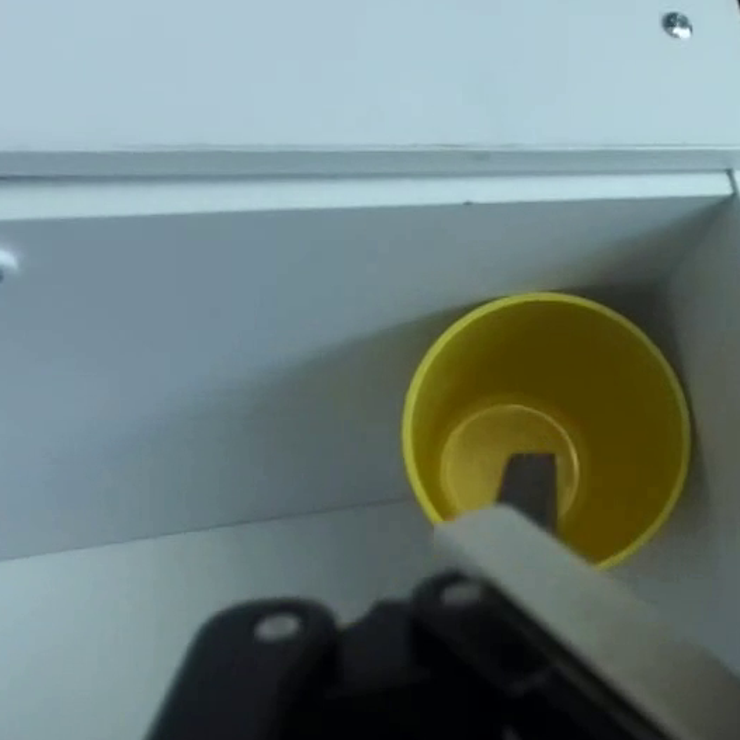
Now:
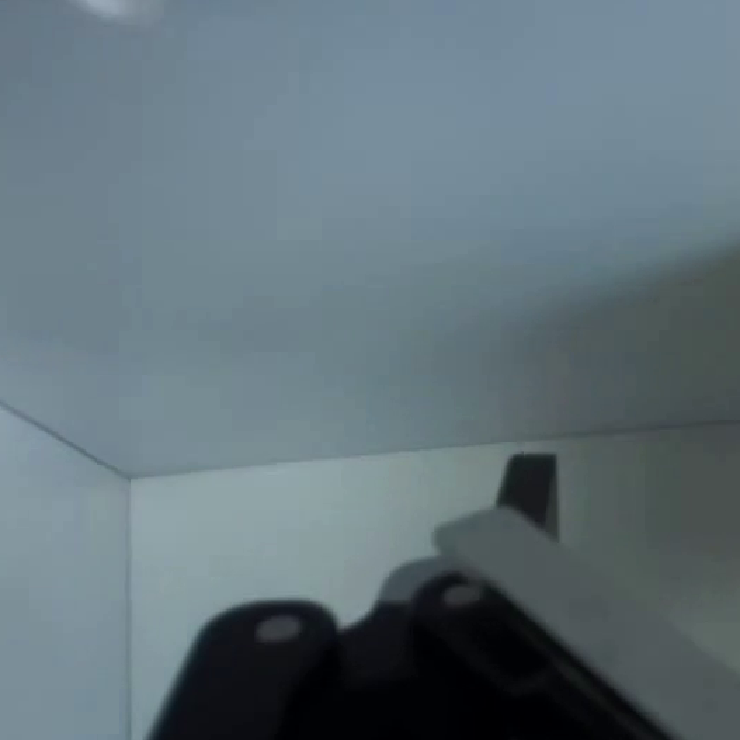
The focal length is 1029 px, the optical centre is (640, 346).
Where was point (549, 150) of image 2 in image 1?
[125, 344]
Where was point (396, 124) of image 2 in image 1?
[32, 338]
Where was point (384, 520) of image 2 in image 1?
[100, 599]
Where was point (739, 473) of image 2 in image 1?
[389, 543]
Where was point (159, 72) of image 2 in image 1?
out of view
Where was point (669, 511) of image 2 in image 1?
[333, 576]
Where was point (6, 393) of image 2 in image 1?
out of view
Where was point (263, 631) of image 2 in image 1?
on the gripper
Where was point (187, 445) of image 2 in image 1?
out of view
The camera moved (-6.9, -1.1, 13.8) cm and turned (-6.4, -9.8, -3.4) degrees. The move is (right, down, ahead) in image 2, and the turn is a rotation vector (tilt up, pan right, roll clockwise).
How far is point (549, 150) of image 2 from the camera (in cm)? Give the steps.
In image 1: (125, 344)
Lens distortion: small
Corrected for the turn = (125, 344) rotated by (6.4, 9.8, 3.4) degrees = (331, 208)
Disparity in x = 331 - 549 = -218 px
Pixels from centre = 331 - 640 = -309 px
Depth = (focal length × move right - pixels from centre × move ahead) / disparity = (1029 × (-6.9) - (-309) × 13.8) / (-218) = (-7100.1 - (-4264.2)) / (-218) = -2835.9 / (-218) = 13.0 cm
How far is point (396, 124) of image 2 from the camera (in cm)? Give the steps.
In image 1: (32, 338)
Lens distortion: small
Corrected for the turn = (32, 338) rotated by (6.4, 9.8, 3.4) degrees = (250, 199)
Disparity in x = 250 - 396 = -146 px
Pixels from centre = 250 - 640 = -390 px
Depth = (focal length × move right - pixels from centre × move ahead) / disparity = (1029 × (-6.9) - (-390) × 13.8) / (-146) = (-7100.1 - (-5382)) / (-146) = -1718.1 / (-146) = 11.8 cm
